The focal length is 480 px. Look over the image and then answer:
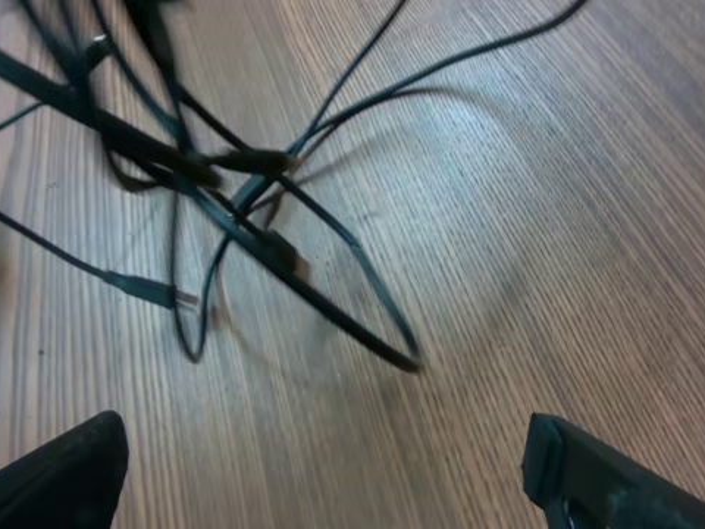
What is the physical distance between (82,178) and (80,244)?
0.05m

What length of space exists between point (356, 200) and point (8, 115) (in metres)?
0.35

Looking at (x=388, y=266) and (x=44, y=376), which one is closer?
(x=388, y=266)

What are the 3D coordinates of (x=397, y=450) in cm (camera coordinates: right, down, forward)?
(1.9, 7.9, 20.4)

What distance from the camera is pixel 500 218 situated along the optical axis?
0.733 feet

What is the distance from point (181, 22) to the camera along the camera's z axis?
356mm

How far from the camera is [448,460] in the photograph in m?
0.20

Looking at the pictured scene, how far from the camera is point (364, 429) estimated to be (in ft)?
0.69

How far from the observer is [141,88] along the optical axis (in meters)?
0.34

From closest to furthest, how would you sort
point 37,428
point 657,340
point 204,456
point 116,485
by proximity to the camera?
point 116,485 → point 657,340 → point 204,456 → point 37,428

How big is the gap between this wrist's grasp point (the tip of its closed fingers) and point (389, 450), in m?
0.12

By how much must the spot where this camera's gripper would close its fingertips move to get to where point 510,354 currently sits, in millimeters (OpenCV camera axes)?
(70, 3, 108)

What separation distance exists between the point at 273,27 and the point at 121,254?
0.18m

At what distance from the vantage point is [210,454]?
23.1 centimetres

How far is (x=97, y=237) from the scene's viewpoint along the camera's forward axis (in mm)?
308

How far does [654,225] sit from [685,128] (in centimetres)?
4.8

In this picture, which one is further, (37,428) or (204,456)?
(37,428)

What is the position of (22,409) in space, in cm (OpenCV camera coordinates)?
(-20.1, 8.8, 28.0)

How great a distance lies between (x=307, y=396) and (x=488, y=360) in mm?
84

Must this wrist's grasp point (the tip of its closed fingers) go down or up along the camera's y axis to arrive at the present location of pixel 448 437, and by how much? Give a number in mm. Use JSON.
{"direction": "down", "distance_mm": 37}

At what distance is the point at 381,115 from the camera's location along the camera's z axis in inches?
10.44

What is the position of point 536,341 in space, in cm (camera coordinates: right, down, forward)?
(7.6, 3.2, 20.1)

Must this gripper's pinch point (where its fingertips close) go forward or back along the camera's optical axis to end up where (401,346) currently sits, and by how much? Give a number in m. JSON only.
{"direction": "forward", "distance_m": 0.123}

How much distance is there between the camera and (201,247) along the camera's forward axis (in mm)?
275

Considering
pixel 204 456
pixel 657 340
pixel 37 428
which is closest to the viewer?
pixel 657 340

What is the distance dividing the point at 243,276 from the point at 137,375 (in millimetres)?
82

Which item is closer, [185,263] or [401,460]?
[401,460]
